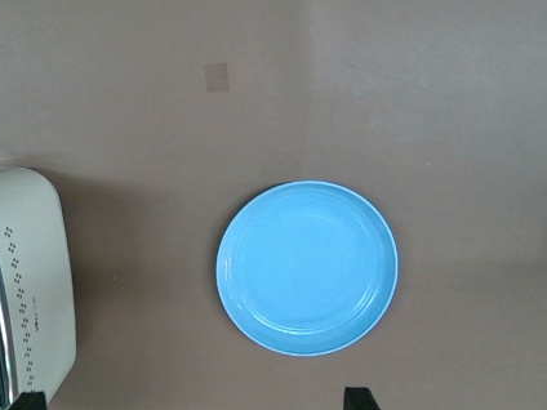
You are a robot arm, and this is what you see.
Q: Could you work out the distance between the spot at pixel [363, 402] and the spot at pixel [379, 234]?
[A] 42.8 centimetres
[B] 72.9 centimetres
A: [A]
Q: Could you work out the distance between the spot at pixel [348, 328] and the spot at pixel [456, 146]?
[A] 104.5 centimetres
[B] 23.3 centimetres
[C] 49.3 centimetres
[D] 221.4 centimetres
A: [B]
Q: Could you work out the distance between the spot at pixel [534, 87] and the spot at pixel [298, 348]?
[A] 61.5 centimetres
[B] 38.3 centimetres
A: [B]
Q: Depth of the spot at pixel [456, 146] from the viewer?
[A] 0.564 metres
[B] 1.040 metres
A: [A]
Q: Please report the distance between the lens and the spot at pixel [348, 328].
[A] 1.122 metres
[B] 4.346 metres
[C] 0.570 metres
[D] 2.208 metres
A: [C]
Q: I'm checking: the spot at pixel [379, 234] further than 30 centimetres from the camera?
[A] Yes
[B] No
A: [A]
